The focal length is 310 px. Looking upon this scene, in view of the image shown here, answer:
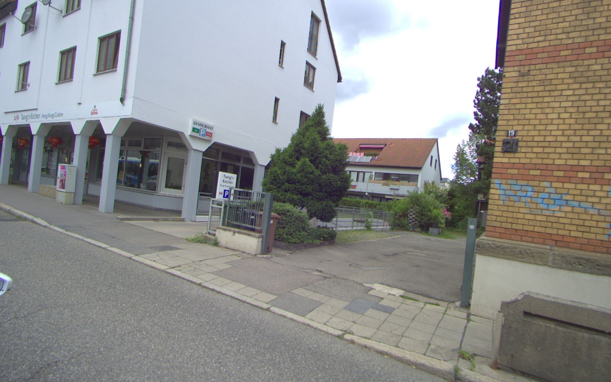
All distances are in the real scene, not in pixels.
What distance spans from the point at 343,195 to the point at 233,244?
458 centimetres

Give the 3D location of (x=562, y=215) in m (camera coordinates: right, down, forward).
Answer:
(3.50, 0.21, 4.30)

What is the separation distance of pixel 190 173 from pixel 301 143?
4771mm

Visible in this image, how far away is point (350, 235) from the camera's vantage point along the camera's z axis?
1374 cm

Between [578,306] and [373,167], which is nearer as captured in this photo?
[578,306]

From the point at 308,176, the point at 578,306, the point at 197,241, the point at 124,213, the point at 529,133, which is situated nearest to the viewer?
the point at 578,306

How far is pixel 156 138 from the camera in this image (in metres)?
13.7

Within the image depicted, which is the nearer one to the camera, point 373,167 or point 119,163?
point 119,163

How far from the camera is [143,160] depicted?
22.7m

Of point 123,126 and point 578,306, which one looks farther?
point 123,126

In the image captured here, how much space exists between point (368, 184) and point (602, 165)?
3236cm

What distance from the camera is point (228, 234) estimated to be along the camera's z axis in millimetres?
7400

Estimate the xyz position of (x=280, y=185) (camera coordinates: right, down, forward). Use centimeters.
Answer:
(-84, -43, 994)

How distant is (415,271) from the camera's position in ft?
24.1

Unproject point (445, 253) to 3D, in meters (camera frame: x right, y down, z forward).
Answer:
(5.14, 1.93, 11.61)

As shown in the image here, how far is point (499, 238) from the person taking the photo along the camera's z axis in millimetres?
4631

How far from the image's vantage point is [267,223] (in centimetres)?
701

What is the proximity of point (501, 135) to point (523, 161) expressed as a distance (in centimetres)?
47

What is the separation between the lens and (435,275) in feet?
23.2

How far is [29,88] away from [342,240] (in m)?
16.0

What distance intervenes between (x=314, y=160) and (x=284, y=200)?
1545 mm

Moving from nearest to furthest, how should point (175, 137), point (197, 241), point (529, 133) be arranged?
point (529, 133)
point (197, 241)
point (175, 137)

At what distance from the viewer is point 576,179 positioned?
4.20 meters
